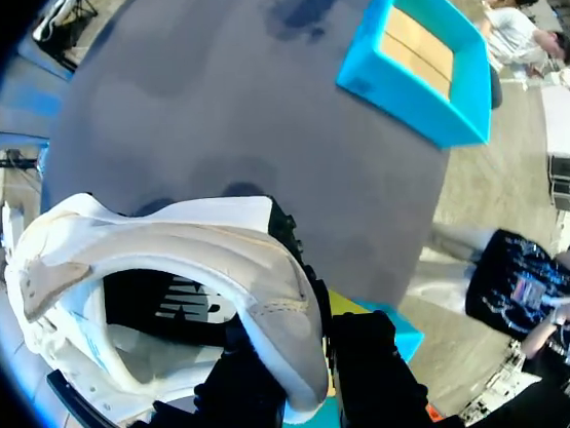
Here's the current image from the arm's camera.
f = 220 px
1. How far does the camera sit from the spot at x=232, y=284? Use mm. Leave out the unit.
75
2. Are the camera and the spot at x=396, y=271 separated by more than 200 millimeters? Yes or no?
Yes.
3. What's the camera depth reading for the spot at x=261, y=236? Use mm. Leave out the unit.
108
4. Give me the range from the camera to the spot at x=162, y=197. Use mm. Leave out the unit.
336
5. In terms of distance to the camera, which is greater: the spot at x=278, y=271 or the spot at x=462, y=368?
spot at x=462, y=368
